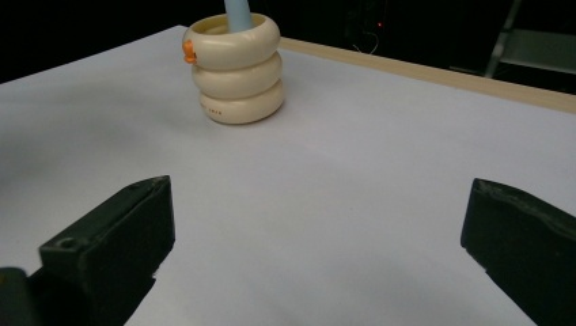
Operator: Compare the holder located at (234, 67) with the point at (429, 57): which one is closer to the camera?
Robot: the holder located at (234, 67)
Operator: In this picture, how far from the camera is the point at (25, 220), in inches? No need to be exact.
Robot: 10 inches
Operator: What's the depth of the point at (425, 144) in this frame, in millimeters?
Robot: 289 millimeters
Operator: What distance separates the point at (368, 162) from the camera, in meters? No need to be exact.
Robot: 0.28 meters
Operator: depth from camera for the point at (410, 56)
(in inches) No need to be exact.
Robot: 60 inches
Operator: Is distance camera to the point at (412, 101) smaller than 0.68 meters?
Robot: yes
